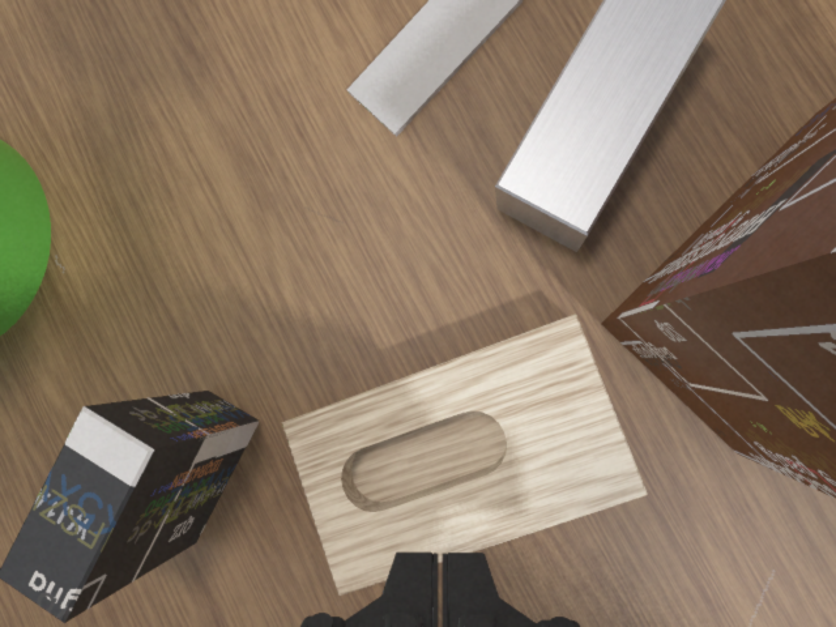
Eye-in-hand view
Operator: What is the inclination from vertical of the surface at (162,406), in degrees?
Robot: 0
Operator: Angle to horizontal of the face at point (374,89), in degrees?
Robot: 0
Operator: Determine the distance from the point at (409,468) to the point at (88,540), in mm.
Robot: 90
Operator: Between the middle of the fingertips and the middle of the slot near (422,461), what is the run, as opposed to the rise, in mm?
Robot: 20
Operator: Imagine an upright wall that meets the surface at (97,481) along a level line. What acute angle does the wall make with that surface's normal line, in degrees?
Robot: 0
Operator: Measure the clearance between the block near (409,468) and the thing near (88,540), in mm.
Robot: 16
